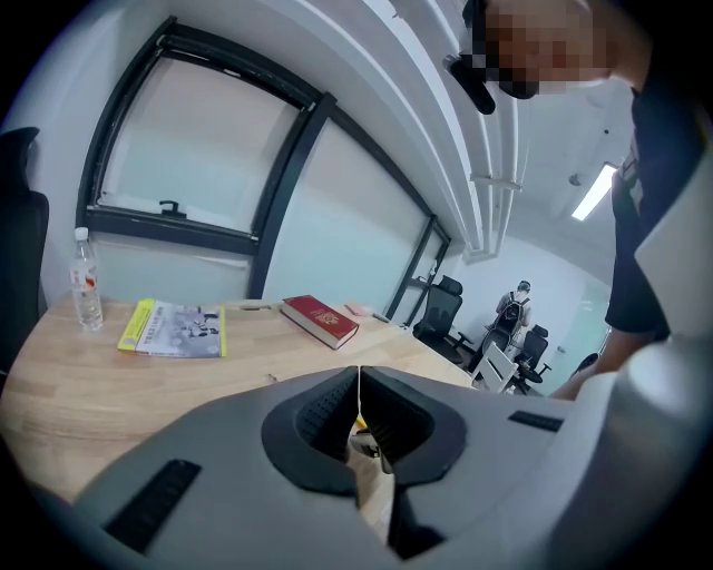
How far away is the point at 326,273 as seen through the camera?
1.269 meters

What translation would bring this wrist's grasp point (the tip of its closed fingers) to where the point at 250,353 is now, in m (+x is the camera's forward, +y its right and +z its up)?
(0.264, -0.286, -0.127)

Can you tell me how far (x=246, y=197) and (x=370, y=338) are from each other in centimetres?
90.4

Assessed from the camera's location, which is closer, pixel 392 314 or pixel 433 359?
pixel 433 359

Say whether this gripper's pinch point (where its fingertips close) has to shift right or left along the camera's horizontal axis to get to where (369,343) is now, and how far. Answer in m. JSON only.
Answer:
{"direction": "right", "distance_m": 0.039}

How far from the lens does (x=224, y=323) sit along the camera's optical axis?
39.9 centimetres

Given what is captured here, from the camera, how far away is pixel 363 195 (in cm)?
117.8

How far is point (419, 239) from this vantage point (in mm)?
2016

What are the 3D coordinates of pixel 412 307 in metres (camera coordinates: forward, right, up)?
(2.908, 0.985, -0.428)

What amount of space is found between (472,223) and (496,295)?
1.852m

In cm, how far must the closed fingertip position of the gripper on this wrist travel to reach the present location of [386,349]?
60.9

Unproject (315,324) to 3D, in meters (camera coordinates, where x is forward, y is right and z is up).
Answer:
(0.556, -0.143, -0.139)

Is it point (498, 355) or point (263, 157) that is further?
point (498, 355)

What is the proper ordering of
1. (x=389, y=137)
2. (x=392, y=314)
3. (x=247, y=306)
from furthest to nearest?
(x=392, y=314) > (x=389, y=137) > (x=247, y=306)

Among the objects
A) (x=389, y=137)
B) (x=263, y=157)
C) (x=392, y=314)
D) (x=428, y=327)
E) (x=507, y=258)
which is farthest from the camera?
(x=507, y=258)

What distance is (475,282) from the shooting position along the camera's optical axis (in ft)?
10.337

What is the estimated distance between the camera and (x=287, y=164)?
26.73 inches

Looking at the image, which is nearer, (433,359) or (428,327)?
(433,359)

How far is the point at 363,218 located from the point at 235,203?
894 millimetres

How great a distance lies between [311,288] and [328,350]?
77.0 centimetres

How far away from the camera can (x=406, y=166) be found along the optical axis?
1.166 metres

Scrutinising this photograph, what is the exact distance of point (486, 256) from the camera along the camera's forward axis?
119.65 inches

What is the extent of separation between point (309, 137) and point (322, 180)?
278mm

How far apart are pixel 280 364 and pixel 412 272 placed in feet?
6.576

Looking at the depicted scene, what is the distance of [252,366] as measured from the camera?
34.1 cm

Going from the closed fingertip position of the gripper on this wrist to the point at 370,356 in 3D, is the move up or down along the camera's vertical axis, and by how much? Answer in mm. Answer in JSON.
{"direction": "down", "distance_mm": 210}

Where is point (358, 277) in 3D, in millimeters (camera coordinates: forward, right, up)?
(1541, 4, 58)
